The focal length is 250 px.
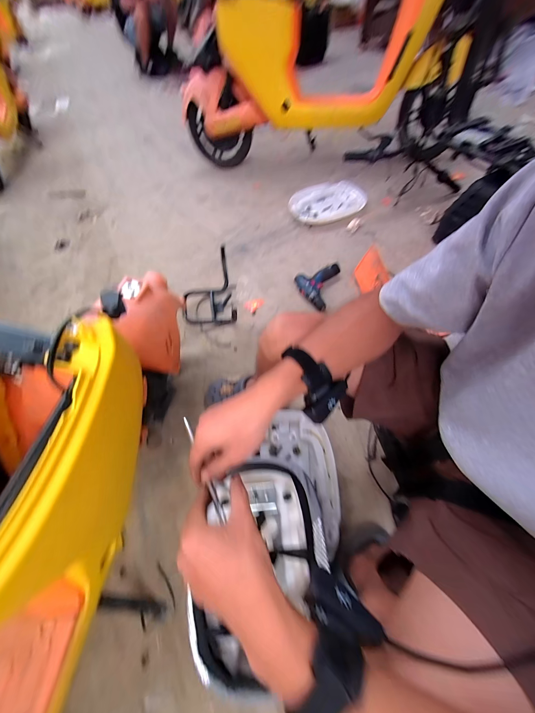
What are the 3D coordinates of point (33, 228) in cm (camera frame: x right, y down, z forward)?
(-135.2, -74.1, 145.1)

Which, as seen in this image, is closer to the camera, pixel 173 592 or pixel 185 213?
pixel 173 592

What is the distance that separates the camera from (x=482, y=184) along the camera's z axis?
34.25 inches

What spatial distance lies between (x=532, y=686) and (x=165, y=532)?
70.2 centimetres

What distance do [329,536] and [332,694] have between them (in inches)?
19.03

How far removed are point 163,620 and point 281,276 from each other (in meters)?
1.122

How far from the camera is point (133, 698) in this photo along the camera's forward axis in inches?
20.15

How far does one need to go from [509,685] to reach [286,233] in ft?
4.401

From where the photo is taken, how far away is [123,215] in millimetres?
1408

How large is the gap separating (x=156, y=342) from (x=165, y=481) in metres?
0.427

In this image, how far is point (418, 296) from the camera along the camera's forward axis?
284 mm

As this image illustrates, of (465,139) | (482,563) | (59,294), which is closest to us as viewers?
(482,563)

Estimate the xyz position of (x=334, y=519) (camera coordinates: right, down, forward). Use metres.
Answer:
(0.160, 0.394, 0.604)

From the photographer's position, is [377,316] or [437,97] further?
[437,97]

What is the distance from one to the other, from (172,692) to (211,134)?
231.2cm

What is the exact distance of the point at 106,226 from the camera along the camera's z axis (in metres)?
1.413

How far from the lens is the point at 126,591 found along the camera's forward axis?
0.581 meters

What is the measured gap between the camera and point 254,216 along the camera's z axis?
4.447ft

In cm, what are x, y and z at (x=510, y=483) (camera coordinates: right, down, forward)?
(23.9, 12.5, 24.6)

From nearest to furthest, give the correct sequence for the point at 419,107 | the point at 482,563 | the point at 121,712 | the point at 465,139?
the point at 482,563 → the point at 121,712 → the point at 465,139 → the point at 419,107

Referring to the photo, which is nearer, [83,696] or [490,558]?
[490,558]

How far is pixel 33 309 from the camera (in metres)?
1.069

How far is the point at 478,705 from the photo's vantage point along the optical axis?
0.197 m
